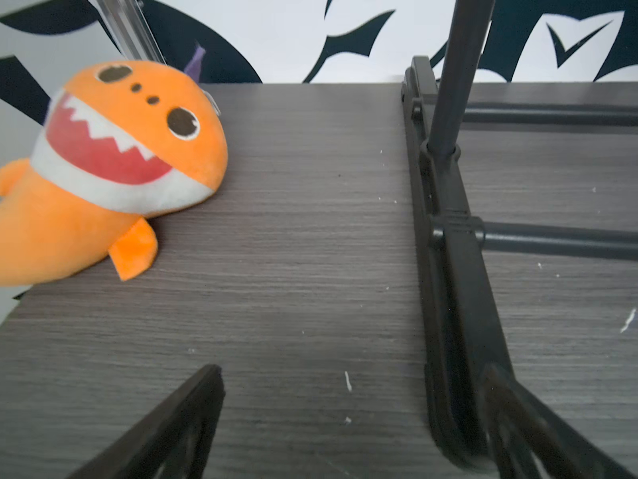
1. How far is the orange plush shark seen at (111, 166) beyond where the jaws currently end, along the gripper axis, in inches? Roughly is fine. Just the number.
5
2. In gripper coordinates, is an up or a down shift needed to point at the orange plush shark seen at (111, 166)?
up
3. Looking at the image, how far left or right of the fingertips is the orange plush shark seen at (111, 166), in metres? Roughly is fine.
0.16 to the left
